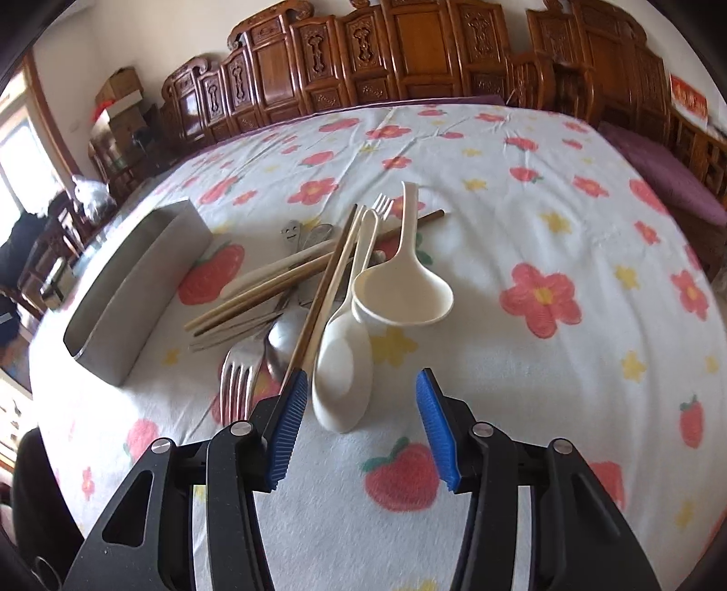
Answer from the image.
[INFO] nearer of pixel (380, 326) and the floral tablecloth at (522, 218): pixel (380, 326)
[INFO] pixel (452, 515) camera range: 3.6 inches
[INFO] distance from camera to pixel (242, 369): 5.7 inches
[INFO] pixel (541, 216) distance from viewpoint: 7.4 inches
[INFO] pixel (173, 176) depth from viewpoint: 24.4 inches
